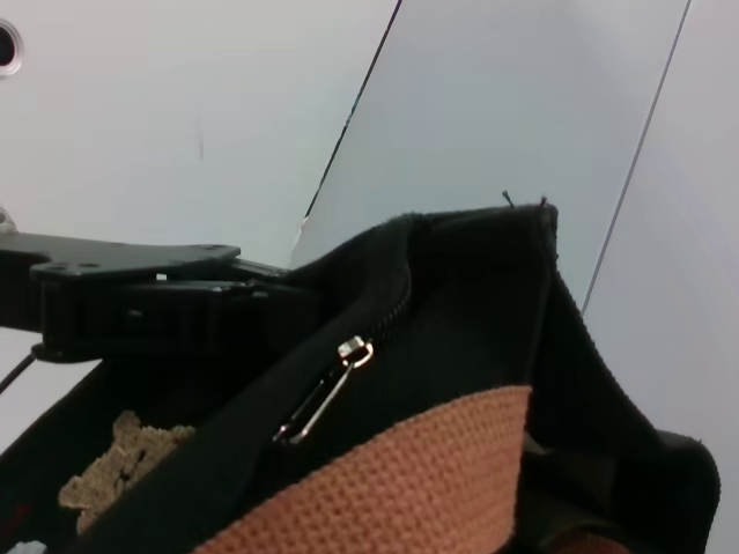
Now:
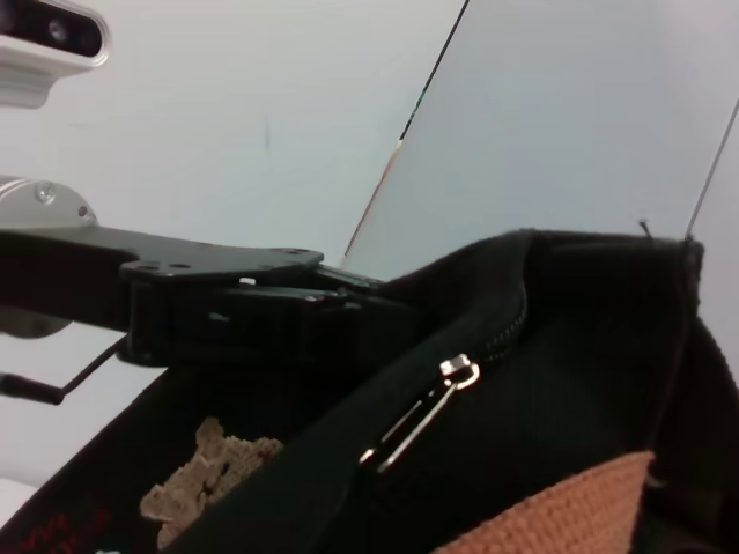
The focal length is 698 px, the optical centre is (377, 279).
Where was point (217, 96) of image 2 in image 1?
[149, 107]
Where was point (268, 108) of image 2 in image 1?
[203, 117]
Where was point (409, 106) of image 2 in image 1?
[344, 113]
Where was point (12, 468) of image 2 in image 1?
out of view
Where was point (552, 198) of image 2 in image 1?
[487, 192]
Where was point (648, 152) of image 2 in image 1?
[574, 142]
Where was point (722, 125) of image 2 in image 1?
[641, 113]
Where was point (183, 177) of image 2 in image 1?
[119, 191]
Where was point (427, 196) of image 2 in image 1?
[367, 196]
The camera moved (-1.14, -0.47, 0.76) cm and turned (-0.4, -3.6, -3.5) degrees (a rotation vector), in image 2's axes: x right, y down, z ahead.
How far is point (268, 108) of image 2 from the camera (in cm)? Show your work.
Match in image 1: (203, 117)
Lens distortion: small
With the camera's turn undone = (203, 117) rotated by (0.4, 3.6, 3.5) degrees = (259, 105)
Disparity in x = 259 − 268 = -9 px, too small to triangulate
Depth ≈ 72.5 cm
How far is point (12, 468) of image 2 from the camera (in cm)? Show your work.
Match in image 1: out of view, so can't triangulate
Depth ≈ 67.8 cm
